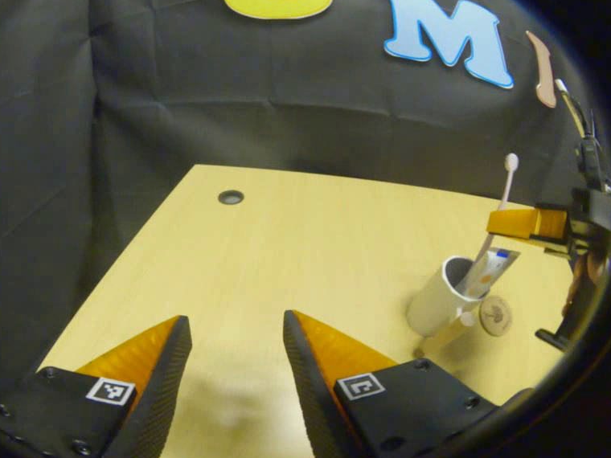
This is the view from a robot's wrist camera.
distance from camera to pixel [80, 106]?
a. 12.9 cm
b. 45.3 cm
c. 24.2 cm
b

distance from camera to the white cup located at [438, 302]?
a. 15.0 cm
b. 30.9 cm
b

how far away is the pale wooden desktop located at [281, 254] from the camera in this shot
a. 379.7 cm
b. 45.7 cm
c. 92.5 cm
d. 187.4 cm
b

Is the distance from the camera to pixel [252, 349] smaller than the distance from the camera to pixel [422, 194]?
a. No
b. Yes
b

